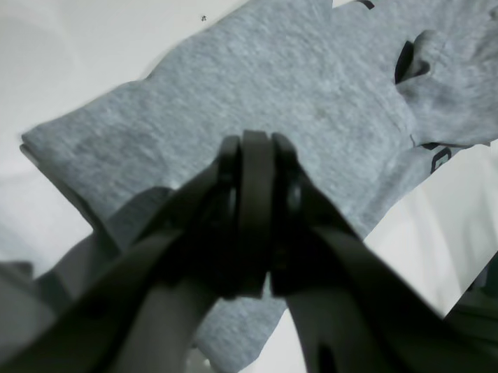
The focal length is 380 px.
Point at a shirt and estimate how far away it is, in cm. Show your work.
Position in the image: (283, 77)
Endpoints: (239, 7), (376, 223)
Size in the image = sqrt((376 - 239)^2 + (223 - 7)^2) = 256 px
Real size: about 19.1 cm
Distance from the camera = focal length * real size / size in the image = 380 * 19.1 / 256 = 28.4 cm
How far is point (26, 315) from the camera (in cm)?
18.6
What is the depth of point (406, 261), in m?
0.331
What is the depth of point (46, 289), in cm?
19.2
